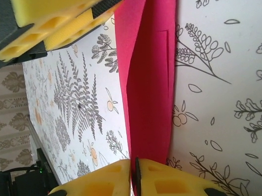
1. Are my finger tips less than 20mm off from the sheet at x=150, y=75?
no
